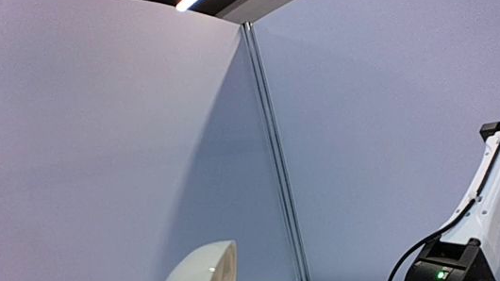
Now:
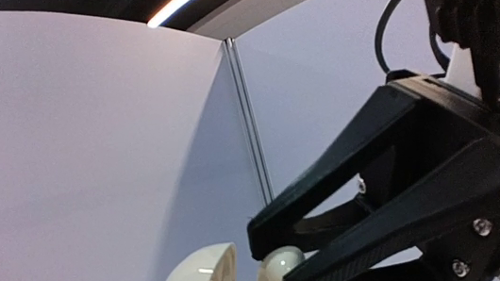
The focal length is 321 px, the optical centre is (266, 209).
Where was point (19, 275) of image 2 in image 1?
[31, 234]
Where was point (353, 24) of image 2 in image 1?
[367, 9]
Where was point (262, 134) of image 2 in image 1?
[278, 116]
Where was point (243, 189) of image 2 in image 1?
[258, 168]
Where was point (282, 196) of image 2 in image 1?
moved
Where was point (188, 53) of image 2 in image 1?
[206, 35]
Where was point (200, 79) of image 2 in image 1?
[218, 60]
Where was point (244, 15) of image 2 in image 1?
[265, 7]
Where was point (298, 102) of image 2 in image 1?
[314, 84]
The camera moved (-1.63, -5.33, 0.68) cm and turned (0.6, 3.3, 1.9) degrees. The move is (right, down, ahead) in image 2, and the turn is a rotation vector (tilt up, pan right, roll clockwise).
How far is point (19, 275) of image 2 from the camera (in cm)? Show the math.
Same point in image 1: (31, 234)
Lens distortion: too large to triangulate
Estimated depth ≈ 45.2 cm
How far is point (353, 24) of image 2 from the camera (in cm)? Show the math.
Same point in image 1: (367, 9)
Lens distortion: too large to triangulate
Estimated depth ≈ 75.7 cm
